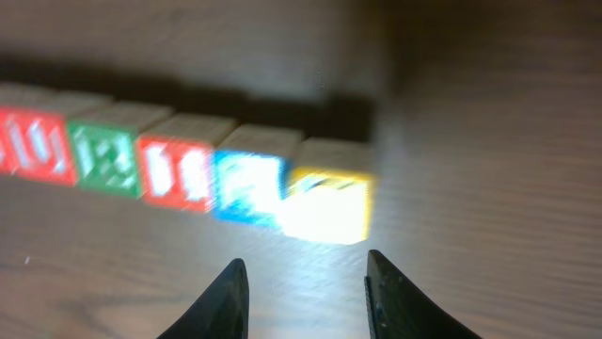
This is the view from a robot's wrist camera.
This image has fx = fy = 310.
### So how far away from us is pixel (205, 54) in this picture (millimeters)? Say it as you would aloud.
One hundred twenty-eight millimetres

### Which one is closer to the lens, pixel (186, 216) or pixel (424, 38), in this image?
Pixel (424, 38)

### Is pixel (477, 306) further away from the camera than pixel (482, 129)?
Yes

### How far does pixel (457, 278) lie from the point of view of this shot (millimeters)? Say it as you would aloud.
One hundred fifty-five millimetres

### Could you estimate how far pixel (98, 110) is from the camera (millimeters)? Say it as you would aloud.
One hundred thirty millimetres

### distance pixel (98, 110) and pixel (482, 129)
Report lengths in millimeters. Say it as you would aloud.
One hundred sixty millimetres

